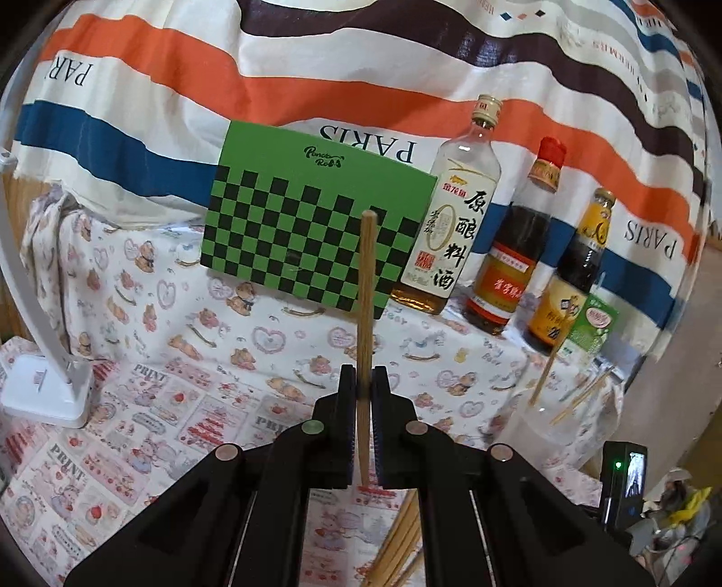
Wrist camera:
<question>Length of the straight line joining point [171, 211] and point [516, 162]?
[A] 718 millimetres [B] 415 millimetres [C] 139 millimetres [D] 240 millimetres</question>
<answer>[B]</answer>
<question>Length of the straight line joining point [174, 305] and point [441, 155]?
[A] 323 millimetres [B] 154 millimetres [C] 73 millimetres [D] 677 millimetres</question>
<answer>[A]</answer>
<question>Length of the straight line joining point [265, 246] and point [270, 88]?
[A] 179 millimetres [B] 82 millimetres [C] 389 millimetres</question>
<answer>[A]</answer>
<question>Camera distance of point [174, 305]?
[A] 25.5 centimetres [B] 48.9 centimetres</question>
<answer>[A]</answer>
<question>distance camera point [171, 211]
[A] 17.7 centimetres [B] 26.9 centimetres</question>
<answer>[B]</answer>
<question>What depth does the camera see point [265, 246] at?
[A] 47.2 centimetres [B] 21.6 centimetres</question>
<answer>[B]</answer>
